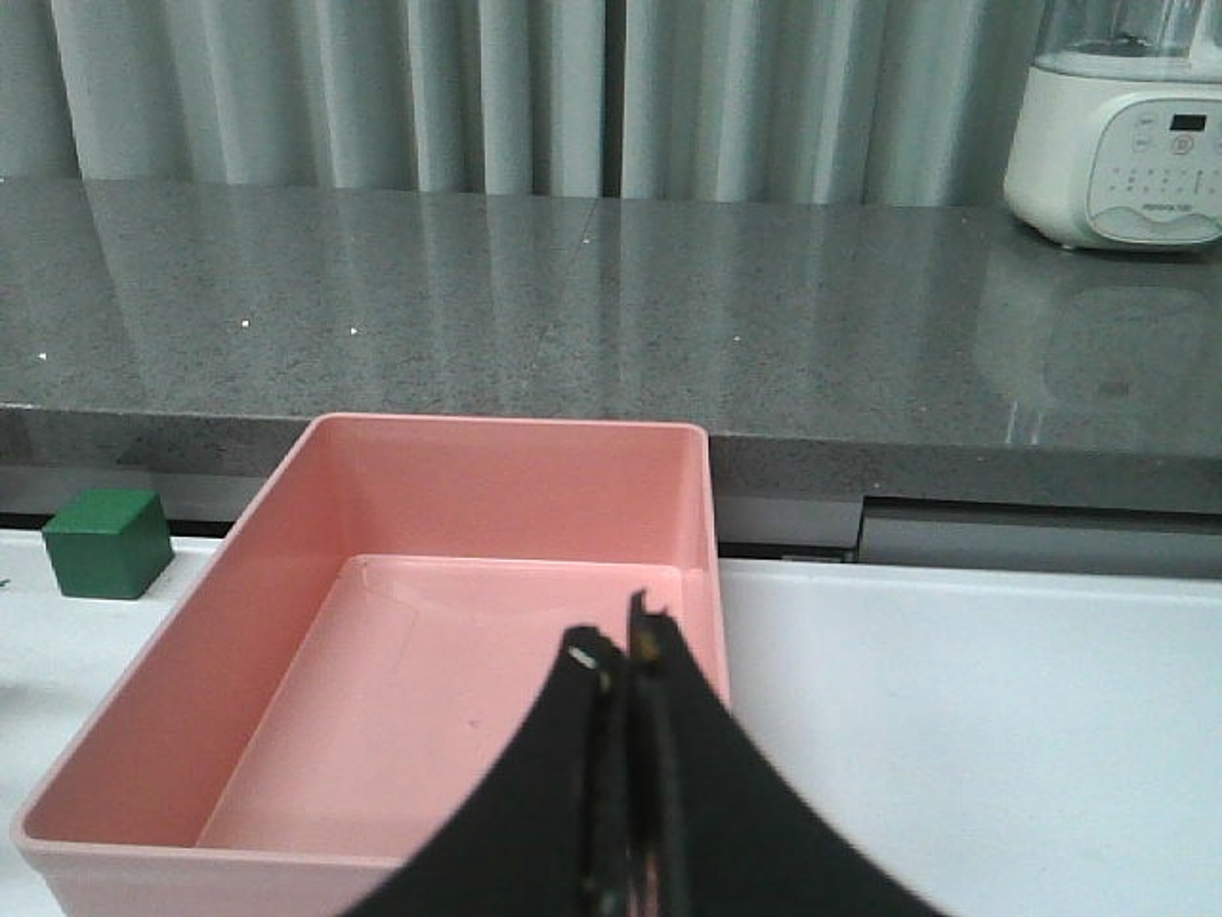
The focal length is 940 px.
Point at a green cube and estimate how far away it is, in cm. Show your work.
Pixel: (107, 539)
Edge pixels: (106, 490), (106, 597)
Apparent span = 597 - 490 = 107 px
Actual span ≈ 6.6 cm
Depth = focal length · actual span / apparent span = 940 · 6.6 / 107 = 58.0 cm
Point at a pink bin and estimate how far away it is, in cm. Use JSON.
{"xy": [325, 698], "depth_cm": 49.8}
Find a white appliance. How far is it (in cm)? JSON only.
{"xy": [1114, 167], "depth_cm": 88.0}
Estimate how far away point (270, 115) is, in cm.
116.2
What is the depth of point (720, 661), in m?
0.38
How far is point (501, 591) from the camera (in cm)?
58.6
